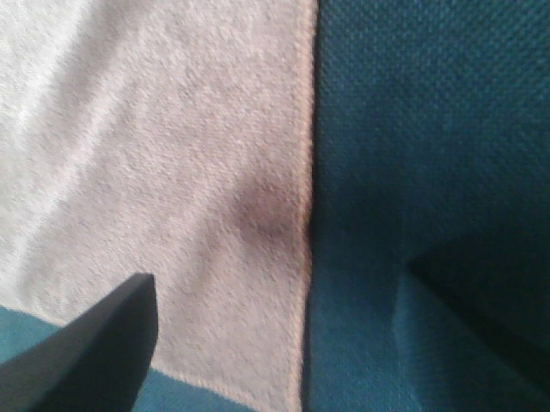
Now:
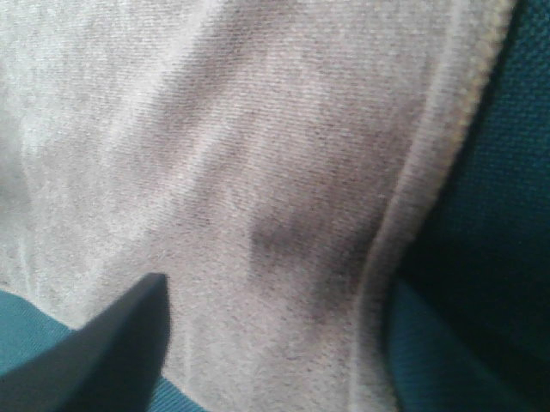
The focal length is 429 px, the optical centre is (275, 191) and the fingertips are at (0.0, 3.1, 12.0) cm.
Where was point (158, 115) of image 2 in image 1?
[57, 94]
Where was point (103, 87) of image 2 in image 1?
[11, 76]
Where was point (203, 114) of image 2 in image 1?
[93, 88]
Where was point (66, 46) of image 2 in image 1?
out of view
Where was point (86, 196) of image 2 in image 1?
[7, 180]
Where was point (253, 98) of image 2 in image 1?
[133, 69]
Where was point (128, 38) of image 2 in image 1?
[26, 28]
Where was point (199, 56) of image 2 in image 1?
[82, 35]
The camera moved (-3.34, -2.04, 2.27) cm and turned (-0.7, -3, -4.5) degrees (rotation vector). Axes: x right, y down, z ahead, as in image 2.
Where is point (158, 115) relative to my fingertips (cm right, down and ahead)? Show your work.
In image 1: (57, 94)
Lens distortion: small
Without the rotation = (57, 94) rotated by (0.7, 3, 4.5) degrees = (92, 75)
Shift in x = 92 - 158 = -66 px
Pixels from centre = 92 - 275 = -183 px
Depth = (focal length * move right - pixels from centre * move ahead) / shift = (429 * (-3.34) - (-183) * 2.27) / (-66) = (-1432.86 - (-415.41)) / (-66) = -1017.45 / (-66) = 15.4 cm
Right of the camera = (x - centre x) * depth / focal length = (158 - 275) * 15.4 / 429 = -4.2 cm
Down from the camera = (y - centre y) * depth / focal length = (115 - 191) * 15.4 / 429 = -2.7 cm
From the fingertips = (right, down, depth) - fingertips = (-4.2, -2.7, 15.4) - (0.0, 3.1, 12.0) = (-4.2, -5.8, 3.4) cm
Is that point where the fingertips would close? no
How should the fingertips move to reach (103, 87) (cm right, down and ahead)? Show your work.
In image 1: (11, 76)
Lens distortion: small
Without the rotation = (11, 76) rotated by (0.7, 3, 4.5) degrees = (50, 55)
Shift in x = 50 - 103 = -53 px
Pixels from centre = 50 - 275 = -225 px
Depth = (focal length * move right - pixels from centre * move ahead) / shift = (429 * (-3.34) - (-225) * 2.27) / (-53) = (-1432.86 - (-510.75)) / (-53) = -922.11 / (-53) = 17.4 cm
Right of the camera = (x - centre x) * depth / focal length = (103 - 275) * 17.4 / 429 = -7.0 cm
Down from the camera = (y - centre y) * depth / focal length = (87 - 191) * 17.4 / 429 = -4.2 cm
From the fingertips = (right, down, depth) - fingertips = (-7.0, -4.2, 17.4) - (0.0, 3.1, 12.0) = (-7.0, -7.3, 5.4) cm
Is that point where the fingertips would close? no
